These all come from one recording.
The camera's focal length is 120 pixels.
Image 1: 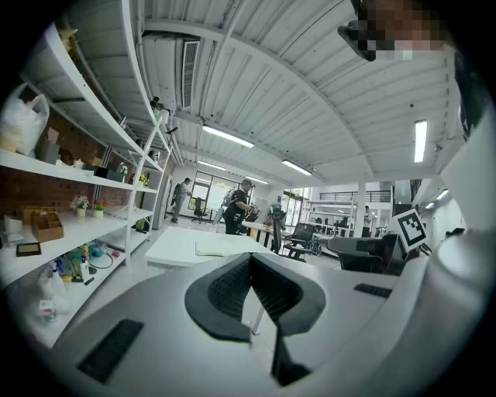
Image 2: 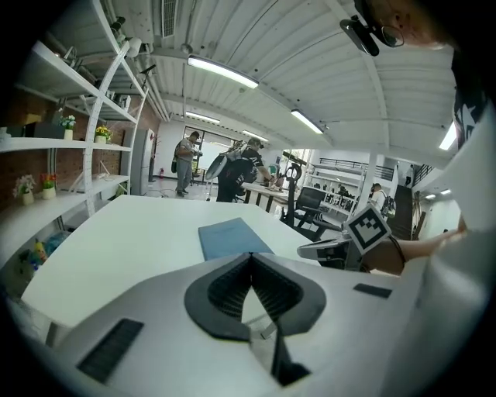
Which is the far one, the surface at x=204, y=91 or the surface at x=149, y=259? the surface at x=204, y=91
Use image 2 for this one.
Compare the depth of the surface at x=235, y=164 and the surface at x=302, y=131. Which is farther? the surface at x=302, y=131
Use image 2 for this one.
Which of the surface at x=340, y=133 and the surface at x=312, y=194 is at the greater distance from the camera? the surface at x=340, y=133
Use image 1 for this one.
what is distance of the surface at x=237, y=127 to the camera about 2.55 metres
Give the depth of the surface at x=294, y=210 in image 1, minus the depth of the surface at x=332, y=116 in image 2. 2.68 metres
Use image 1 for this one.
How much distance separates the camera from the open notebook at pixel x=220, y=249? about 0.72 metres
